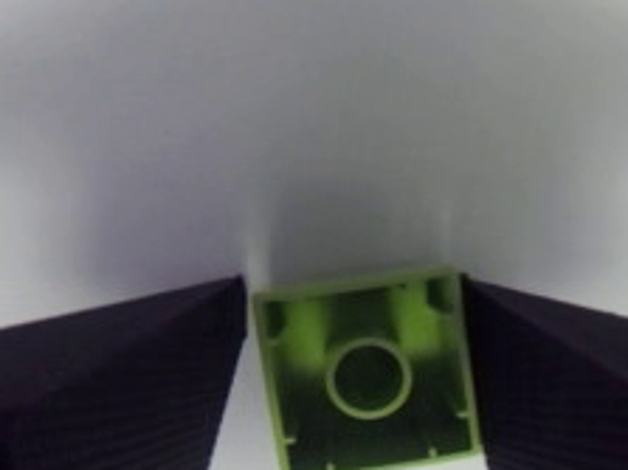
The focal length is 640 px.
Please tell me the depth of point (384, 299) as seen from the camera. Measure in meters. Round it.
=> 0.11 meters
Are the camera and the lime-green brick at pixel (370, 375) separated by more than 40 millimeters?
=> Yes
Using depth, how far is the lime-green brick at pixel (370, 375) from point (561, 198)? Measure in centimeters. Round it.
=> 5 centimeters
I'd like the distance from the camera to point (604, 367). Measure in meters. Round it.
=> 0.06 meters
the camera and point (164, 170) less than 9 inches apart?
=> Yes
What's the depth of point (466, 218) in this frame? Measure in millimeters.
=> 119 millimeters
